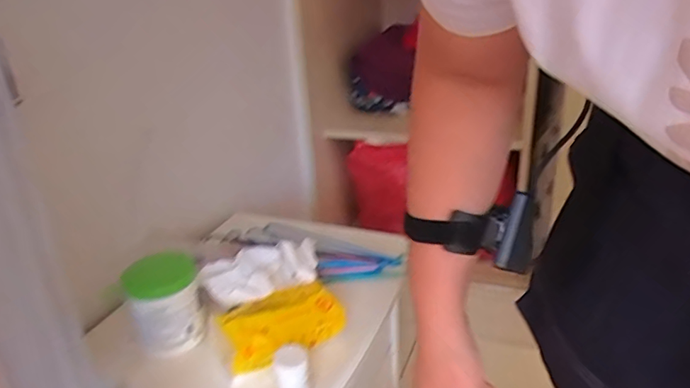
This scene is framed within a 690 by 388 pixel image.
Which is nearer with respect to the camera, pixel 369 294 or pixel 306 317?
pixel 306 317

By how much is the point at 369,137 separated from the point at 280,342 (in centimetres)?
72.3

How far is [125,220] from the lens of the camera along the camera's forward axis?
2.672ft

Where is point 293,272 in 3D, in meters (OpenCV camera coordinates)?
(-0.073, 0.112, 0.739)

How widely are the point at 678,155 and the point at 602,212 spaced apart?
0.16m

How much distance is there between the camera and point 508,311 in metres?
1.12

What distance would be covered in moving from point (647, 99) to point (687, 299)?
0.18m

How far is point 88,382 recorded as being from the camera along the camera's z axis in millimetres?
426

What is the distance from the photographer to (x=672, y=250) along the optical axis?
1.094ft

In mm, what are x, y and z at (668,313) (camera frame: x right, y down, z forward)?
(217, 80, 347)

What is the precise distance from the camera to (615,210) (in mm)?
371

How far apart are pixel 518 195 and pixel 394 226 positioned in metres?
0.90

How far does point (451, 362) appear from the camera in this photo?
1.475 feet

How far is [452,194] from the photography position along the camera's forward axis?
423mm

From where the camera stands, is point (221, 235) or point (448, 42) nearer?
point (448, 42)

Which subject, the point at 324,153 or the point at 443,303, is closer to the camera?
the point at 443,303

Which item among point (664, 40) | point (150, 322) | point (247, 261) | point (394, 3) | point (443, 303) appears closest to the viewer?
point (664, 40)

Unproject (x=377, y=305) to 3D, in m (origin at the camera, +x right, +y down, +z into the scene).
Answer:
(0.047, 0.158, 0.735)

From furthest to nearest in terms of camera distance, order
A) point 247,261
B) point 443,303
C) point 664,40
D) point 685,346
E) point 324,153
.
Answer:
point 324,153, point 247,261, point 443,303, point 685,346, point 664,40

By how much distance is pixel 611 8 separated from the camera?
20.1cm

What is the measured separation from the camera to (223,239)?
891mm

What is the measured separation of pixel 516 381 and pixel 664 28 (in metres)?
1.01

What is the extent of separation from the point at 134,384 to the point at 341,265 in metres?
0.33
